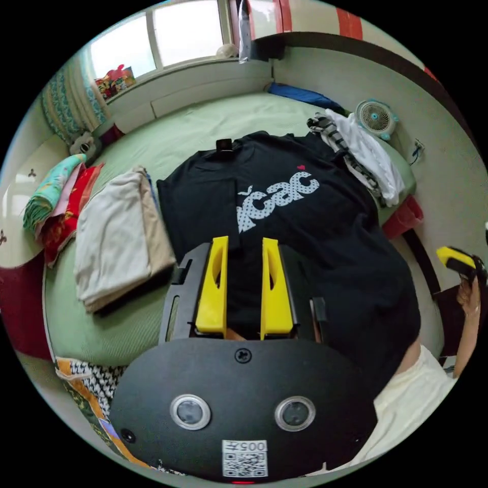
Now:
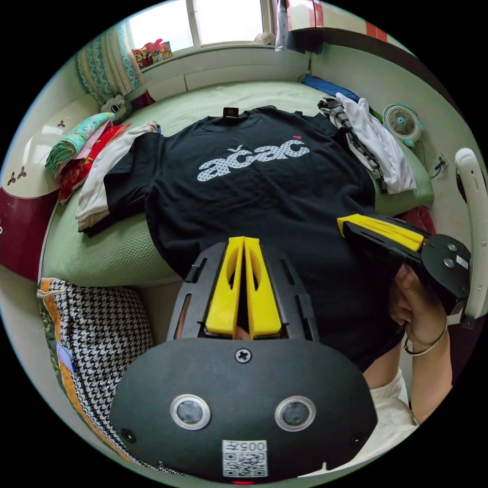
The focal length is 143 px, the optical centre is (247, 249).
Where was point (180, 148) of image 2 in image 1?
[181, 196]
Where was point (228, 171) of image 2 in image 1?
[252, 223]
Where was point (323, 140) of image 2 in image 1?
[326, 167]
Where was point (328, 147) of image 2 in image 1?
[333, 175]
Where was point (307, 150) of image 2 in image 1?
[317, 183]
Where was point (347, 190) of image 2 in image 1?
[360, 221]
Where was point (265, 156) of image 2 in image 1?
[281, 197]
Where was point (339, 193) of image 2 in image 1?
[353, 225]
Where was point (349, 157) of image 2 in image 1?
[352, 181]
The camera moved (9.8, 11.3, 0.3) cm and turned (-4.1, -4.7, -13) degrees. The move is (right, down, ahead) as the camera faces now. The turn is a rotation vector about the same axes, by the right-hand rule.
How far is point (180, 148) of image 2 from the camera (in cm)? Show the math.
Same point in image 1: (181, 196)
Lens distortion: too large to triangulate
Estimated depth ~ 35.9 cm
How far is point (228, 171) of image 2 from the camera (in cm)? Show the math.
Same point in image 1: (252, 223)
Lens distortion: too large to triangulate
Estimated depth ~ 31.2 cm
